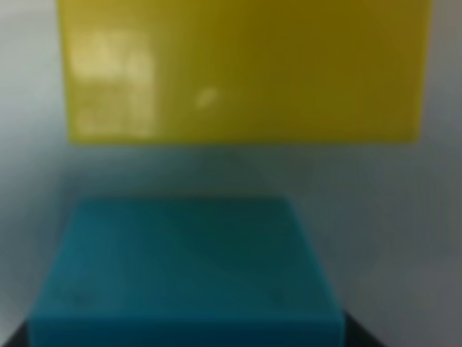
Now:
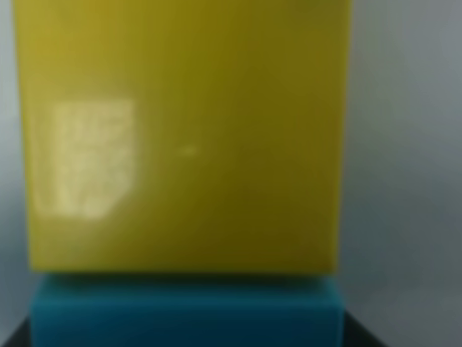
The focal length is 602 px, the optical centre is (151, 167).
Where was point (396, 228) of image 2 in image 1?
out of view
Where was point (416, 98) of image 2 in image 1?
out of view
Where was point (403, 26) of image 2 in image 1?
out of view
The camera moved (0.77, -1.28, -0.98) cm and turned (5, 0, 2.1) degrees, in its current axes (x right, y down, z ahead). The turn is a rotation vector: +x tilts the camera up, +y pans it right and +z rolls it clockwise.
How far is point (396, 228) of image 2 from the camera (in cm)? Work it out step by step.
Match in image 1: out of view, so can't triangulate
Depth ≈ 10.7 cm
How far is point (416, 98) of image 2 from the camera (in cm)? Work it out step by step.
Match in image 1: out of view, so can't triangulate
Depth ≈ 10.1 cm
